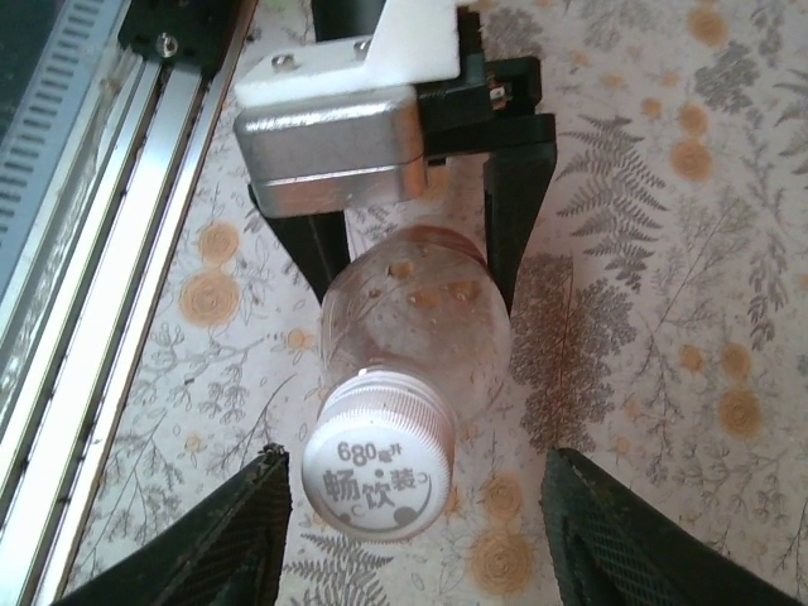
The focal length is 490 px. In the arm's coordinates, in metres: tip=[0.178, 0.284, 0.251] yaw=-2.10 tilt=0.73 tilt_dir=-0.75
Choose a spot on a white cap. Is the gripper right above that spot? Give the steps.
White cap: pixel (381, 474)
Going straight down, the gripper lands at: (416, 472)
Gap right in the picture ≈ -0.007 m
Gap up in the picture ≈ 0.000 m
Picture right, in the arm's axes = (cos(yaw), sin(yaw)) = (cos(-2.10), sin(-2.10)) = (-0.505, -0.863)
Picture up, in the arm's axes = (-sin(yaw), cos(yaw)) = (0.863, -0.505)
Move = gap right × picture right + gap up × picture up = -0.007 × (-0.505, -0.863) + 0.000 × (0.863, -0.505) = (0.004, 0.006) m
Target = tip + move = (0.178, 0.284) + (0.004, 0.006) = (0.182, 0.290) m
Length of the move = √(0.004² + 0.006²) = 0.007 m
Lined up (within 0.02 m)? 0.007 < 0.02, so yes
